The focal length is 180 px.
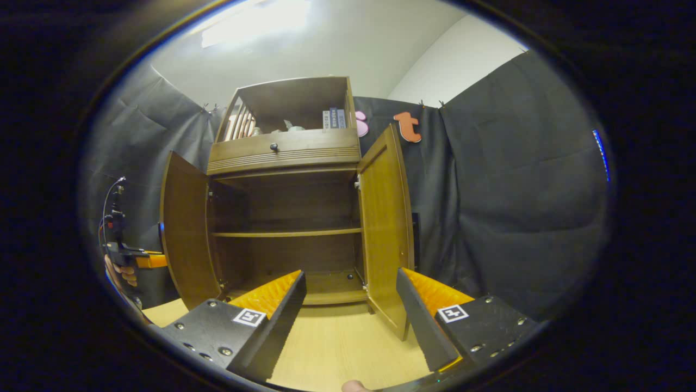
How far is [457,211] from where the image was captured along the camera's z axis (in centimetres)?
98.6

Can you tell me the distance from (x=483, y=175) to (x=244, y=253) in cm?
140.7

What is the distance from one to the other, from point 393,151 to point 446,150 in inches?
40.36

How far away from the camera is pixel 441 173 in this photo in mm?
1026

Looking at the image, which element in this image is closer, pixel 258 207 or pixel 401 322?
pixel 401 322

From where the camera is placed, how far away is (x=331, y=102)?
2.855 feet

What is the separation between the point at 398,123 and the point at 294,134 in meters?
0.86

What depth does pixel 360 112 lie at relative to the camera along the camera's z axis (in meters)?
1.09

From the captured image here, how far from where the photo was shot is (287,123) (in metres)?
0.76

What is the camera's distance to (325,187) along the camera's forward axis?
0.87 meters

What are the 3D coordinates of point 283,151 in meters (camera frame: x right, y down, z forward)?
(-0.226, -0.191, 0.543)

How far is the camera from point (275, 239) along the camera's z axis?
837 millimetres

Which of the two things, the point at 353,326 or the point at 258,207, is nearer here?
the point at 353,326

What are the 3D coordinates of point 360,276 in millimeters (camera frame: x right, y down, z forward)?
(51, 389, 719)

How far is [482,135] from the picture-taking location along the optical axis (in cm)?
79.6

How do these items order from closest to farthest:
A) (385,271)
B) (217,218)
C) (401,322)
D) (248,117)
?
(401,322) < (385,271) < (217,218) < (248,117)

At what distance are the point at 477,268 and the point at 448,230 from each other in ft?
1.14

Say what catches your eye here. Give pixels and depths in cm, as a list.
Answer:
- brown wooden shoe cabinet (285,158): 53.9 cm
- bare inner shelf (287,233): 53.6 cm
